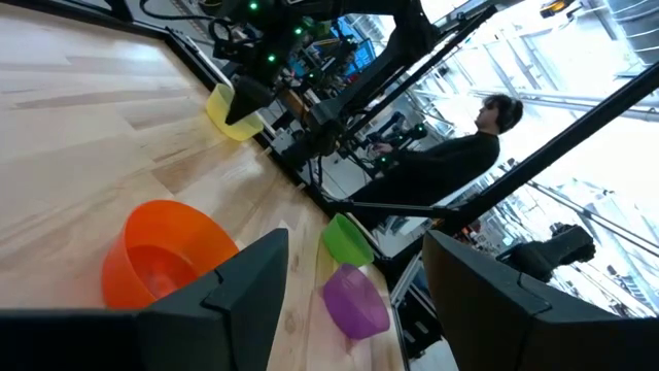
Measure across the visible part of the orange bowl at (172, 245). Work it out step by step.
True size ~ 9.9 cm
Opposite edges: (101, 278), (210, 219)
Size in pixels = sqrt((210 - 101)**2 + (278 - 219)**2) = 124 px
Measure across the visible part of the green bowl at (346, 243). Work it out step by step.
True size ~ 10.9 cm
Opposite edges: (327, 224), (366, 263)
Size in pixels = sqrt((366 - 327)**2 + (263 - 224)**2) = 55 px
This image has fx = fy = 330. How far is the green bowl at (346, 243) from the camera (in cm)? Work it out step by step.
Depth = focal length * true size / size in pixels = 330 * 10.9 / 55 = 65.4 cm
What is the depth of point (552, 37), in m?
3.568
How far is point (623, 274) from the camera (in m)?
3.784
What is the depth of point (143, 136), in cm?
40.2
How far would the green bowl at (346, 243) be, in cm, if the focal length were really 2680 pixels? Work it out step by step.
Depth = focal length * true size / size in pixels = 2680 * 10.9 / 55 = 531.1 cm
